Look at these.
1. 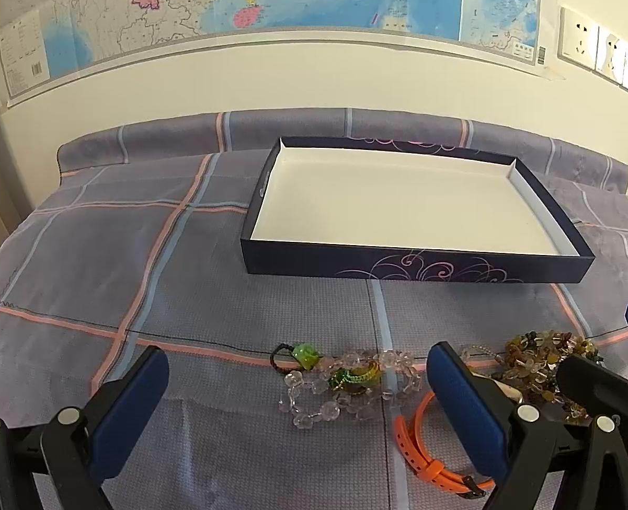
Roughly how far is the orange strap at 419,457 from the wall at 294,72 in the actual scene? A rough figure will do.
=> about 17 in
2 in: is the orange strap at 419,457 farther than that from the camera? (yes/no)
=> yes
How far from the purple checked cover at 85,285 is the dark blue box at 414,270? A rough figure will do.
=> about 10 in
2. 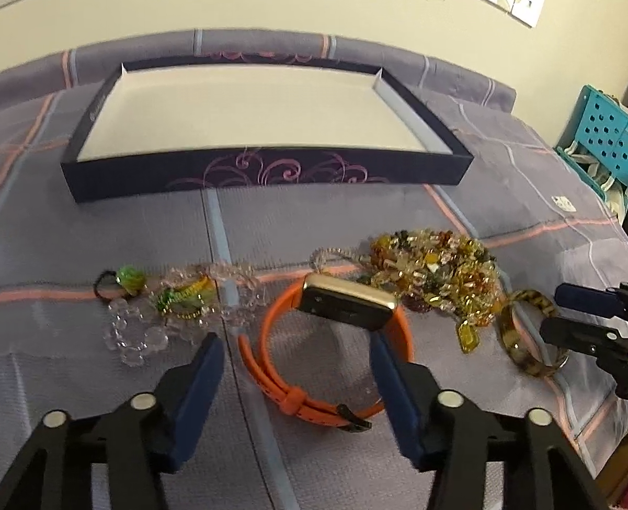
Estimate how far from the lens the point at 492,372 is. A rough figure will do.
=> about 6 in
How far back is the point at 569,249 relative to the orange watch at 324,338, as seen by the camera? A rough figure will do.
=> about 4 in
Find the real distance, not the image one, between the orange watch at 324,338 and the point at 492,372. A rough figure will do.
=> about 4 in
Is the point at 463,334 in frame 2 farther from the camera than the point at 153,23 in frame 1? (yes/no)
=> no
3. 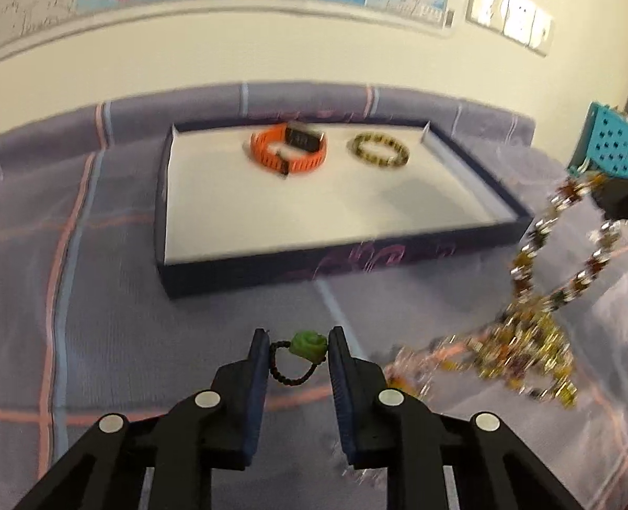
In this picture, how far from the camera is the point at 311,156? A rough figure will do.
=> about 10 in
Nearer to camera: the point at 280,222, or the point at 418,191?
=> the point at 280,222
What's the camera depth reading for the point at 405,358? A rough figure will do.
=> about 7 in
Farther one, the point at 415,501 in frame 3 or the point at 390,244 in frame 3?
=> the point at 390,244 in frame 3
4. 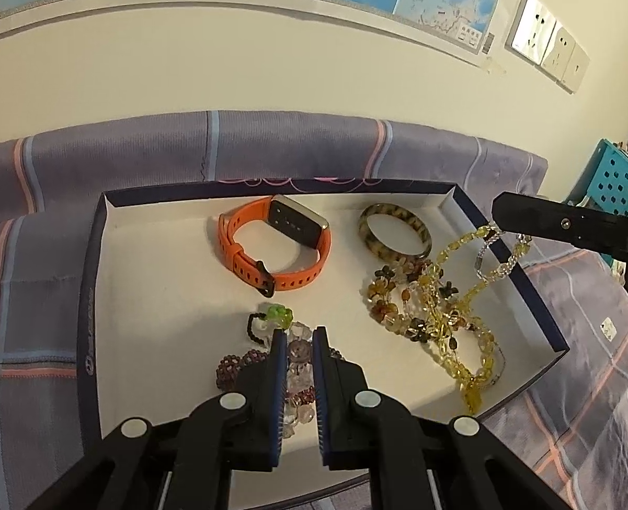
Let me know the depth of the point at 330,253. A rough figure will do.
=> about 9 in
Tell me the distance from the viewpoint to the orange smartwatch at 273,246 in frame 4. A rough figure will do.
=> about 8 in
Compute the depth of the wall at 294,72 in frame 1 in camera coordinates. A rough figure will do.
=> about 15 in
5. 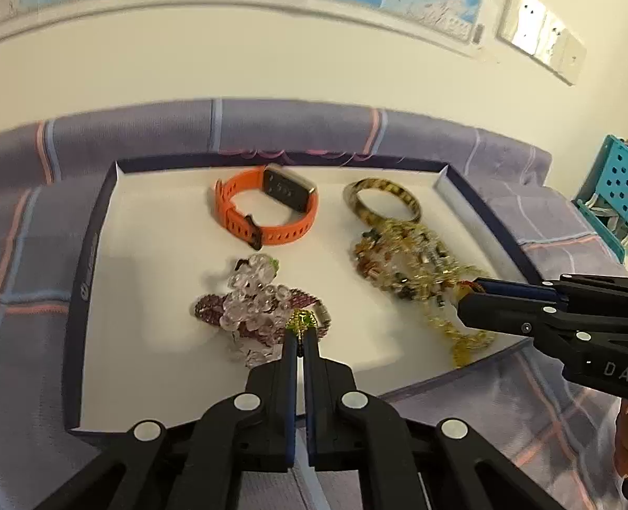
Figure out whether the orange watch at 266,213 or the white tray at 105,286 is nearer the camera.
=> the white tray
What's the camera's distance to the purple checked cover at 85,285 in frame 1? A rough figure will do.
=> about 8 in
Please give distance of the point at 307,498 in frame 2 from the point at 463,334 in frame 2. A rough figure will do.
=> about 4 in
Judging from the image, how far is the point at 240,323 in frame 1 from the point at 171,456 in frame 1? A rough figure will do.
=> about 4 in
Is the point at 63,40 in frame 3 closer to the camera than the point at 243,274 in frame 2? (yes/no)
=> no
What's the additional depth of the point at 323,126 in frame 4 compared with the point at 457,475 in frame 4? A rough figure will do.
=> about 9 in
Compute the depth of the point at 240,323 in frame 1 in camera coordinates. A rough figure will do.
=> about 8 in
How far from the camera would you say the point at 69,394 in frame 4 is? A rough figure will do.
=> about 5 in
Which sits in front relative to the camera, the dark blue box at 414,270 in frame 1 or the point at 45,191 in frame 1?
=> the dark blue box at 414,270 in frame 1
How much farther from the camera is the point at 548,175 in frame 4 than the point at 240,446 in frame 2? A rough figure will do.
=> 17 in
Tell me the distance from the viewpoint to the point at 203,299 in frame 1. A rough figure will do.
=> about 8 in
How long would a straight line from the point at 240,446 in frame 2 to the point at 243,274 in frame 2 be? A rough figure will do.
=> about 3 in
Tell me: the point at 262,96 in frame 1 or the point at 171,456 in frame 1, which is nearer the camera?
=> the point at 171,456 in frame 1
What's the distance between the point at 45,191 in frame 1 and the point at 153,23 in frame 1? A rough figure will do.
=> about 16 in
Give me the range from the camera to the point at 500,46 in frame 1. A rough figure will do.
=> about 13 in
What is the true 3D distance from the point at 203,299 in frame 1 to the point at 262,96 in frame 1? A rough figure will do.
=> about 12 in
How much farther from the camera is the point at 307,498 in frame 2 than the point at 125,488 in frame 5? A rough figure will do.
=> 2 in
